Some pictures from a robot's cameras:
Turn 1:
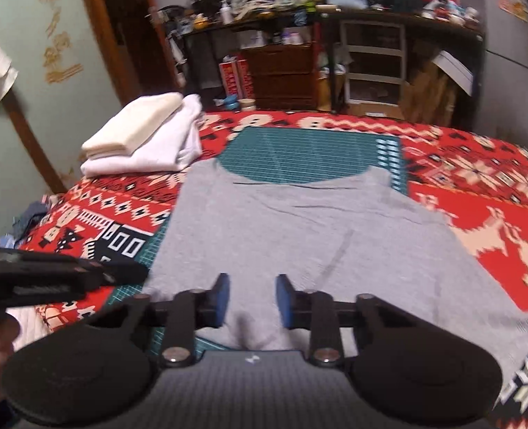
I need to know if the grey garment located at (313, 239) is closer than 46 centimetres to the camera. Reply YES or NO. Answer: YES
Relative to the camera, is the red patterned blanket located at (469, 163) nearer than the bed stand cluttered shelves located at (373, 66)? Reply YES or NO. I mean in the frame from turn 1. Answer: YES
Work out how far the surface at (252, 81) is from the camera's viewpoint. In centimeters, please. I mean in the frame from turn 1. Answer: 172.7 centimetres
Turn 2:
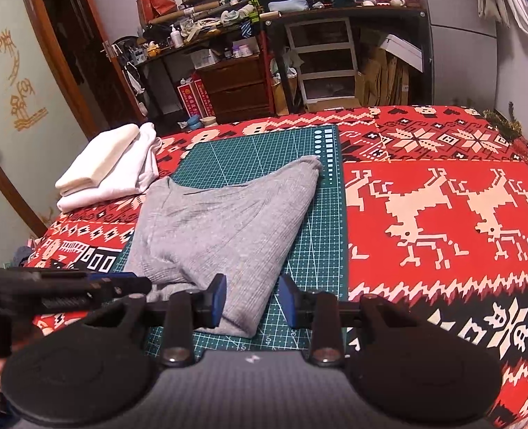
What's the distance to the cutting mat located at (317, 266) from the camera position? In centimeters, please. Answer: 24.1 centimetres
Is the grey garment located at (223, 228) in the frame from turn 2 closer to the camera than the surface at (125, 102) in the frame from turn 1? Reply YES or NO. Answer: YES
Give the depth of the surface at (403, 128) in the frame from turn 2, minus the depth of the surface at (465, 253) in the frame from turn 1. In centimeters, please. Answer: 18.6 centimetres
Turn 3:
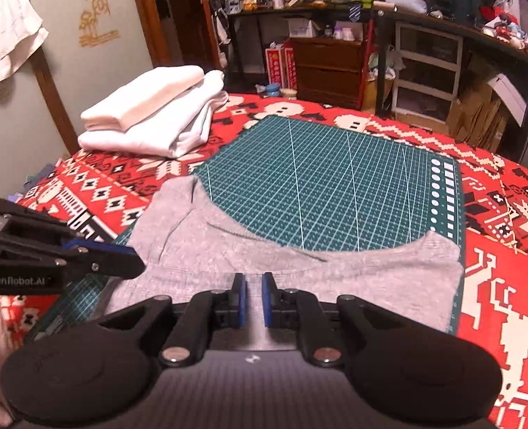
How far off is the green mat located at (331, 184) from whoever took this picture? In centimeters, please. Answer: 25.7 centimetres
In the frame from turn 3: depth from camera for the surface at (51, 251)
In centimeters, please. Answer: 10.5 centimetres
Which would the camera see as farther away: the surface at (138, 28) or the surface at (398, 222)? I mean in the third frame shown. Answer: the surface at (138, 28)
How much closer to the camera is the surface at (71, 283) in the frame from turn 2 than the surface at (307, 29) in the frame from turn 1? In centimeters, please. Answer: 119.3 centimetres
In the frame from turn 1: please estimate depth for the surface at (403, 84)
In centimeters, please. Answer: 142.6 centimetres
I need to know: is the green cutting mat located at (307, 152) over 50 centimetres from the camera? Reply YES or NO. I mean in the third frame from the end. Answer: NO
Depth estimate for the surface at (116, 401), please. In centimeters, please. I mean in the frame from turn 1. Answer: 3.3 centimetres
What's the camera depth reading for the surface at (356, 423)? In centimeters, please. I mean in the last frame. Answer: 3.4 centimetres
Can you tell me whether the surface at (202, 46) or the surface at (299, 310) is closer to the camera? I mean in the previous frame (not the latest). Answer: the surface at (299, 310)
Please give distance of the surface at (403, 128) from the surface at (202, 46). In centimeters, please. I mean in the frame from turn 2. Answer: 174.2 centimetres
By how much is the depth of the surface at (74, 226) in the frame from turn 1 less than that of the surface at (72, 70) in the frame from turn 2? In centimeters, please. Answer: 154.2 centimetres
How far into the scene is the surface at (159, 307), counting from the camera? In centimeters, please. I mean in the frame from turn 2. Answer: 8.1 centimetres
